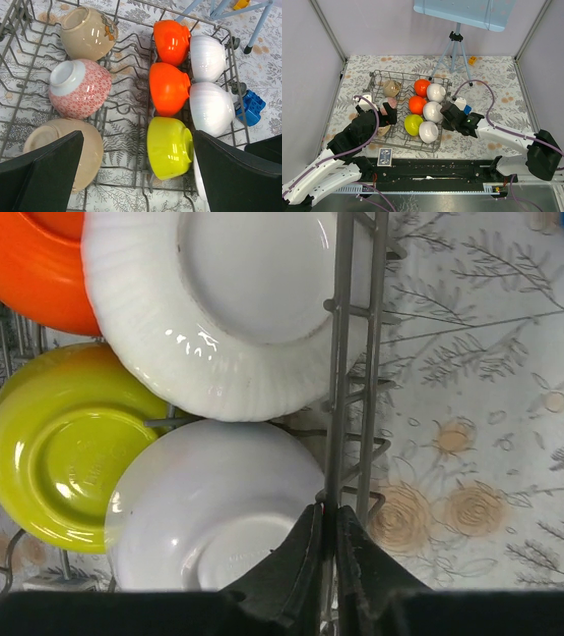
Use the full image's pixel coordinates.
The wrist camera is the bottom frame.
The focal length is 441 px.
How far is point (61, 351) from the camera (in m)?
0.204
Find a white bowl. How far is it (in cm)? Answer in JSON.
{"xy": [204, 519], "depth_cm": 16.3}
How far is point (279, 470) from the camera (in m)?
0.174
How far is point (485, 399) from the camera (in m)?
0.207
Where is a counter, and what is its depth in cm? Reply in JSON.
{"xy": [559, 519], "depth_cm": 20.7}
